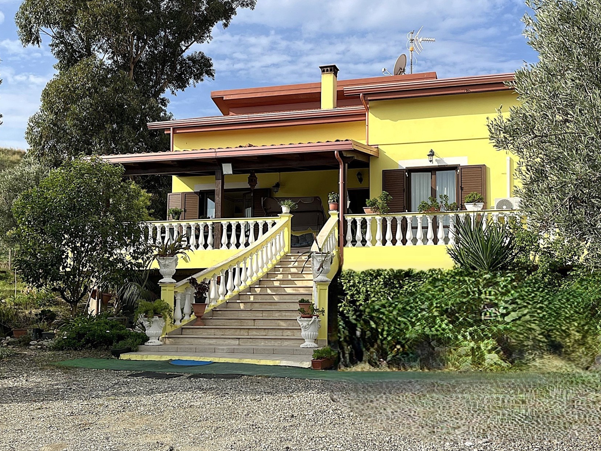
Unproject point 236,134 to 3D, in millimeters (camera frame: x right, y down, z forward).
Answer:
(-1893, -2717, 18874)

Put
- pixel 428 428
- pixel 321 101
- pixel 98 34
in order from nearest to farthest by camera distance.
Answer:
pixel 428 428
pixel 321 101
pixel 98 34

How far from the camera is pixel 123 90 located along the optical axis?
24.5m

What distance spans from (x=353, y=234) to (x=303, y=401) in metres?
7.60

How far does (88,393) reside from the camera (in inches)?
325

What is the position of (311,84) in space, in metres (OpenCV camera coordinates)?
(0.37, -4.77, 21.44)

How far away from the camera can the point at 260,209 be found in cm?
1887

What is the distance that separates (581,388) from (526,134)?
346 cm

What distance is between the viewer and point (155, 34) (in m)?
26.5

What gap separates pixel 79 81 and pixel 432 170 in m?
14.6

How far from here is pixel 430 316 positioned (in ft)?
35.1

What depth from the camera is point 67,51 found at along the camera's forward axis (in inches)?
1031

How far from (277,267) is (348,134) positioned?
17.7 ft

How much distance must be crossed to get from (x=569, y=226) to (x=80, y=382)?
689 centimetres

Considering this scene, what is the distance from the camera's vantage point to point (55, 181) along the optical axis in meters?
12.8

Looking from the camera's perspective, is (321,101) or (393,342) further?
(321,101)

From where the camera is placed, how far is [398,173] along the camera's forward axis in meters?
16.3

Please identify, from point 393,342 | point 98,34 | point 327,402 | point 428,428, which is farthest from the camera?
point 98,34

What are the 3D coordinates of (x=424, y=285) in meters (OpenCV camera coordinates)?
(2.30, 1.12, 11.66)

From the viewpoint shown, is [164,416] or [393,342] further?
[393,342]

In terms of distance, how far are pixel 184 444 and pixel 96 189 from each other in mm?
8210

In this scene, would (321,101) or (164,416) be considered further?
(321,101)

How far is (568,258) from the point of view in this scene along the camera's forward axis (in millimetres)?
6032
